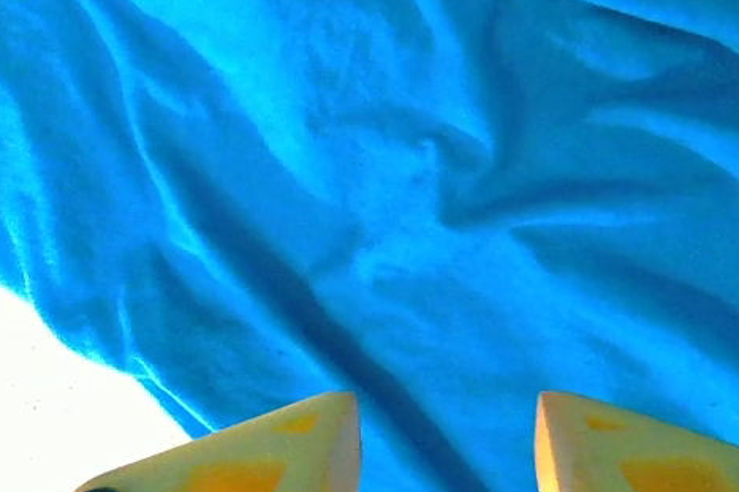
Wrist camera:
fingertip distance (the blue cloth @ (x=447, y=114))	124 millimetres
